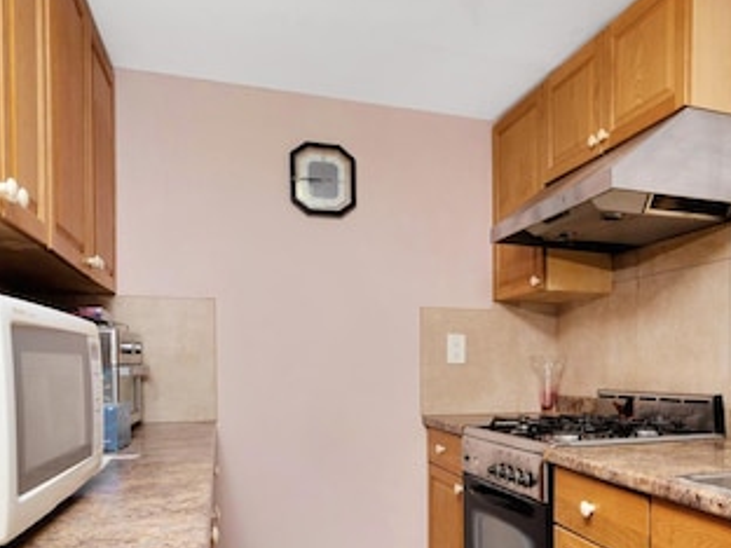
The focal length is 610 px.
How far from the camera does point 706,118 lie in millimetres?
1554

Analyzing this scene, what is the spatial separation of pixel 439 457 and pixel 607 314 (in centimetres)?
90

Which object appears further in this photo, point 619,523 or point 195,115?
point 195,115

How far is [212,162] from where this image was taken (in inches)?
100

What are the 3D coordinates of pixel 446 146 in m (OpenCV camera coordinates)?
(0.38, -0.56, 2.74)

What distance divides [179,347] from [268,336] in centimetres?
32

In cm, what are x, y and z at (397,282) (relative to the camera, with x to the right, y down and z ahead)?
(16, 4, 262)

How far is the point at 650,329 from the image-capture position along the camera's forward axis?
204 centimetres

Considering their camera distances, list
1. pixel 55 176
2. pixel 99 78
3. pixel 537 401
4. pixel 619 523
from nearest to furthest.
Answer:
pixel 619 523
pixel 55 176
pixel 99 78
pixel 537 401

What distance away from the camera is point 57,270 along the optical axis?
190 centimetres

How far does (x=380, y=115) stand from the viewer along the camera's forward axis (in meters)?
2.68

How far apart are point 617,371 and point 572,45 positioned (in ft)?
3.93

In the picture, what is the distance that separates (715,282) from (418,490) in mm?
1474

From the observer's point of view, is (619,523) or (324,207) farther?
(324,207)

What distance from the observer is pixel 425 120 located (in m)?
2.72

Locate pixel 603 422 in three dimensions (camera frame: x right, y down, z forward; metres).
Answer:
(0.84, 0.52, 2.00)

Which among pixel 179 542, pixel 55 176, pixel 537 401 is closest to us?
pixel 179 542

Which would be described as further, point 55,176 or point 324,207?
point 324,207

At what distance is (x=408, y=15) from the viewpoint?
2.00 metres

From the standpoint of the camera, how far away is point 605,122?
1885 mm

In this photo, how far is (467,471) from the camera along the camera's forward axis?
2.06 meters

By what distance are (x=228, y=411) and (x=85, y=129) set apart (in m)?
1.10

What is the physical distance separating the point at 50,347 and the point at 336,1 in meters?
1.34
